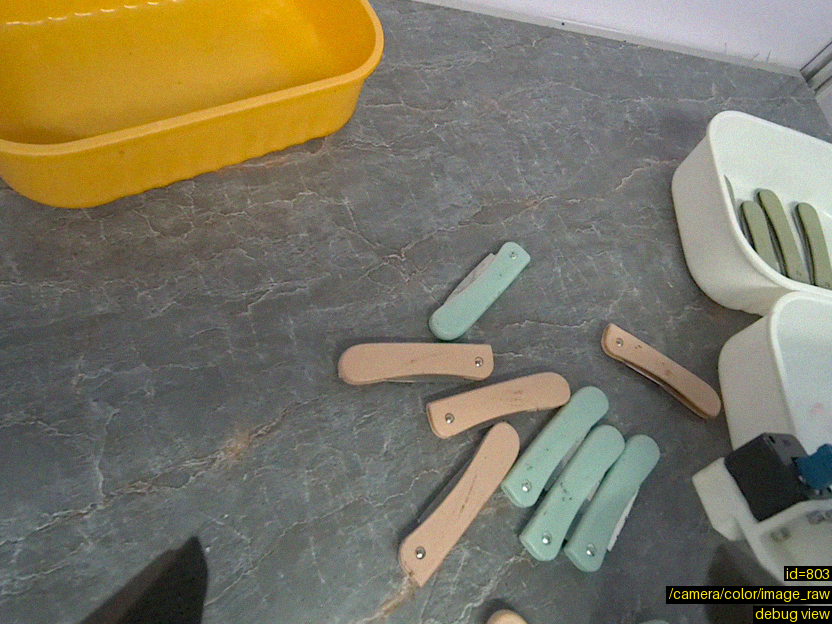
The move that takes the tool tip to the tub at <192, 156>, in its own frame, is 14.4 cm to the left, 1.8 cm up and 23.9 cm forward.
